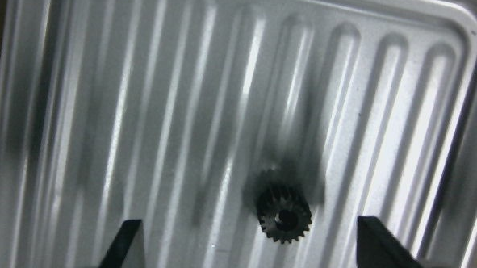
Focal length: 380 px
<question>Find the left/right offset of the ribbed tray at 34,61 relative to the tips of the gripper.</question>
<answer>Left by 8.6 centimetres.</answer>
